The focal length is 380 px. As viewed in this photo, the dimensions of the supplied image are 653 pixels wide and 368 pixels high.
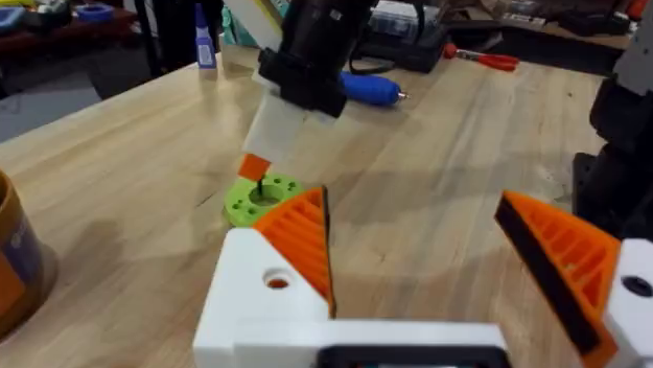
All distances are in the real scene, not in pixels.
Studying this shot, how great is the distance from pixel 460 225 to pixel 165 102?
50.0 cm

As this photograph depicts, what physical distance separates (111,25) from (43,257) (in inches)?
51.22

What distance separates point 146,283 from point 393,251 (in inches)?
9.34

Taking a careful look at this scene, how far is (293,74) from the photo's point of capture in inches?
10.20

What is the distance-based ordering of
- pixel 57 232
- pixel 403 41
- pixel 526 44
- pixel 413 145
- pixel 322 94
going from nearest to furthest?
pixel 322 94 → pixel 57 232 → pixel 413 145 → pixel 403 41 → pixel 526 44

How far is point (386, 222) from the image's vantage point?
42.5 centimetres

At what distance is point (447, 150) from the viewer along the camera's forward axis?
55.4 cm

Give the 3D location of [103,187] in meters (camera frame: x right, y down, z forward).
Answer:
(-0.265, 0.004, 0.451)

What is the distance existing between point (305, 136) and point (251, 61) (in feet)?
0.947

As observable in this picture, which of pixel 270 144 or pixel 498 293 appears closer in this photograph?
pixel 270 144

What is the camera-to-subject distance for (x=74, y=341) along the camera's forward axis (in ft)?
0.977

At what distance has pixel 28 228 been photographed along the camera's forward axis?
0.310 meters

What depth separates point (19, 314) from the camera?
0.300 meters

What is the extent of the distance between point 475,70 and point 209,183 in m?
0.629

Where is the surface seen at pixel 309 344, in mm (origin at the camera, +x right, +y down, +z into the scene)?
(-5, 52, 123)

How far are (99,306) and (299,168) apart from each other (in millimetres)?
266

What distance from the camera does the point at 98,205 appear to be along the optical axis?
426 mm

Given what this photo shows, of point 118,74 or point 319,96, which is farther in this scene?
point 118,74

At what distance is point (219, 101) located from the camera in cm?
64.6

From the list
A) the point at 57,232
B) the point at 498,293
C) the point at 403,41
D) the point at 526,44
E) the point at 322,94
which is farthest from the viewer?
the point at 526,44

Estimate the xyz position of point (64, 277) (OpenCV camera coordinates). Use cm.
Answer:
(-23.9, 8.5, 34.6)

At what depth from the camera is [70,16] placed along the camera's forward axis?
4.224 feet
